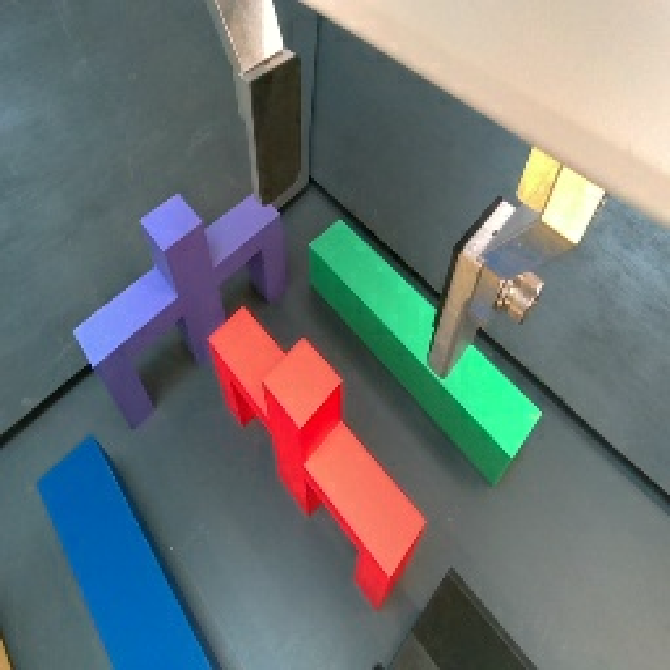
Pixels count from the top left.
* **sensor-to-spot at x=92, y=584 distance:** 0.228 m
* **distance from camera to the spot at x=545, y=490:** 0.291 m
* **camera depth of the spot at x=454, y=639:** 0.230 m
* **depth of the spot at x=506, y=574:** 0.265 m
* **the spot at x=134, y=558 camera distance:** 0.235 m
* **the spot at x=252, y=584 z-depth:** 0.263 m
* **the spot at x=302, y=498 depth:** 0.271 m
